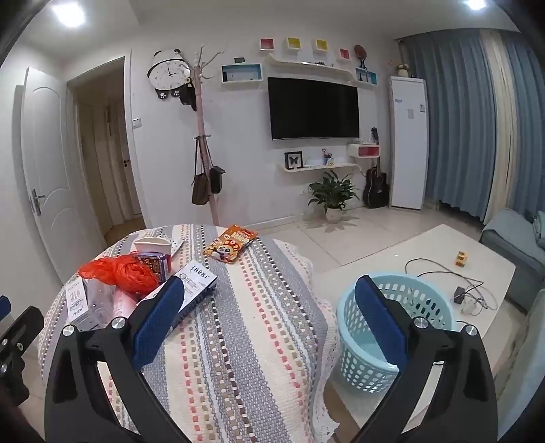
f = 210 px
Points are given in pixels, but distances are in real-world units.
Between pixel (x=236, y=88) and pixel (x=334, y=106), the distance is 101 cm.
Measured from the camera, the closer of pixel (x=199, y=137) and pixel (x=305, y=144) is pixel (x=199, y=137).
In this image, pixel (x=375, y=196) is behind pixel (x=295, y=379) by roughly 221 cm.
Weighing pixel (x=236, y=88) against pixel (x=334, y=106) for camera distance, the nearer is pixel (x=236, y=88).
